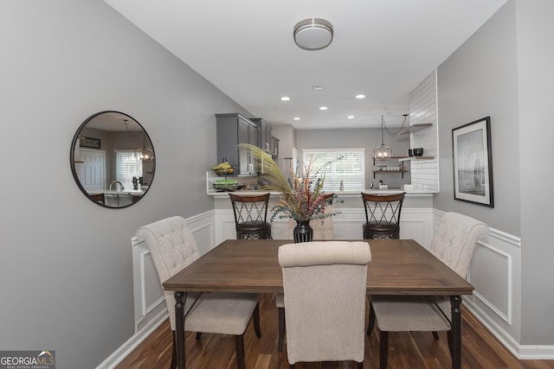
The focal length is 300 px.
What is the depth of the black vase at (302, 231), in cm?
220.7
